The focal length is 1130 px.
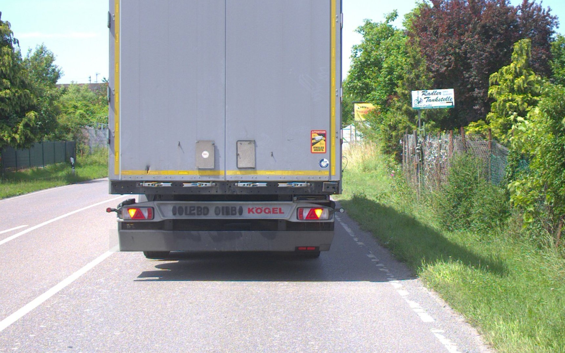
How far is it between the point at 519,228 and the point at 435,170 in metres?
8.95

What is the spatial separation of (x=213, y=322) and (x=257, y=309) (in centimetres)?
84

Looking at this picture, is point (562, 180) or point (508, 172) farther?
point (508, 172)

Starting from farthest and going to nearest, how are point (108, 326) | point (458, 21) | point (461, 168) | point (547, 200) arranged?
point (458, 21) > point (461, 168) > point (547, 200) > point (108, 326)

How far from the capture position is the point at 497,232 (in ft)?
56.7

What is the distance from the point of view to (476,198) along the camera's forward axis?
1911 cm

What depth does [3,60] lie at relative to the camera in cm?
4332

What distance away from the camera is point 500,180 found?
62.0 ft

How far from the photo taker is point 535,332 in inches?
330

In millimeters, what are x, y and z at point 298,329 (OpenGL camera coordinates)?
(137, -1266, -9407)

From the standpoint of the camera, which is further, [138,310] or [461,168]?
[461,168]

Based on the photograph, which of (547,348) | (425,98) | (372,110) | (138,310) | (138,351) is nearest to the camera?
(547,348)

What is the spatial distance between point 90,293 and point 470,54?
3213 centimetres

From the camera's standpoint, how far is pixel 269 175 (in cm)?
1206

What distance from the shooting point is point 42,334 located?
9116mm

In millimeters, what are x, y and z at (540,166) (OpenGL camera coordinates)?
(3333, 132, -14572)

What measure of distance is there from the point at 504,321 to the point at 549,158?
5.28 meters

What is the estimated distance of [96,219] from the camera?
23.0m

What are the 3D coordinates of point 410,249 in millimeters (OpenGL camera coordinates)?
(1689, -957, -14923)

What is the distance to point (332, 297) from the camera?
1144 centimetres

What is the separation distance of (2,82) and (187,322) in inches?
1368

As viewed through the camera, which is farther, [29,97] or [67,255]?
[29,97]

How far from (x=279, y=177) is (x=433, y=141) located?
47.6 feet
